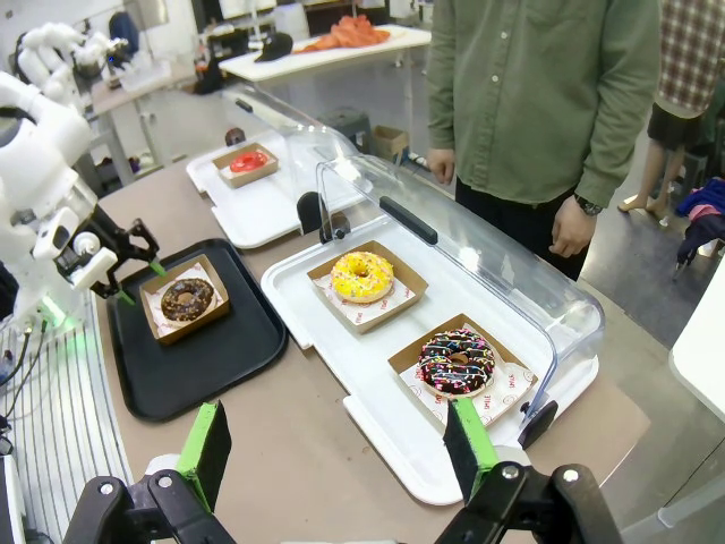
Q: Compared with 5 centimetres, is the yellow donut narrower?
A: no
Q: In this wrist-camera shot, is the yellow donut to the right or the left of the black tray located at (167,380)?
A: right
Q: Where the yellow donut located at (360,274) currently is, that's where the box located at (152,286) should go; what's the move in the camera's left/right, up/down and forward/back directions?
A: 37.0 centimetres right, 1.9 centimetres up, 3.8 centimetres back
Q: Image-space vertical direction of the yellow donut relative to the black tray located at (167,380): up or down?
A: up
